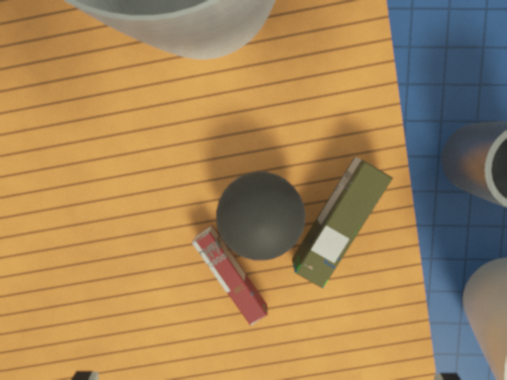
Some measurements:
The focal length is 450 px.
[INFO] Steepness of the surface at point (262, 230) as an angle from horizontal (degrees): 7
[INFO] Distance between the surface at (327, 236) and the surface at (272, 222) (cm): 3.4
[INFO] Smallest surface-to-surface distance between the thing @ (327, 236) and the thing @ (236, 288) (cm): 2.5
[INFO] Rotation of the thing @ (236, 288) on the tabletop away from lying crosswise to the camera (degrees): 56
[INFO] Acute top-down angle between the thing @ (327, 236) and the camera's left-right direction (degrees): 60
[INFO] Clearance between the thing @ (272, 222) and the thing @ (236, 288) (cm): 0.6
